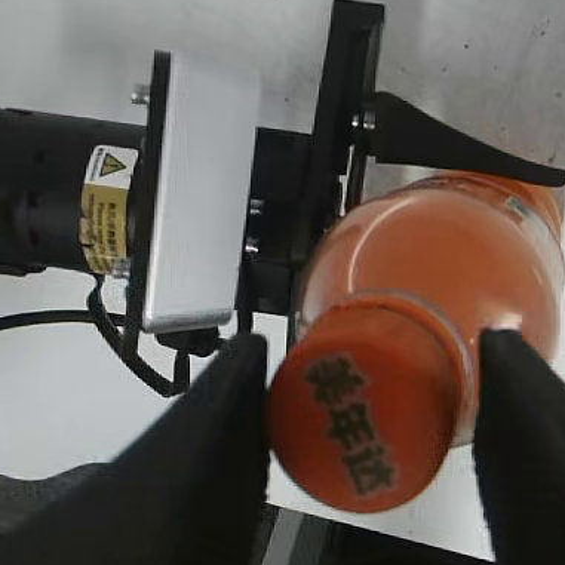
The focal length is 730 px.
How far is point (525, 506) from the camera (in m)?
0.09
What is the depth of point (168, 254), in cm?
18.9
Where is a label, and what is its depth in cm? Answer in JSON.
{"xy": [104, 203], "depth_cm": 24.9}
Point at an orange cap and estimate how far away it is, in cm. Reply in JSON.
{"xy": [365, 393], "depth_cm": 10.8}
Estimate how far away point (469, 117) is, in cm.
33.2
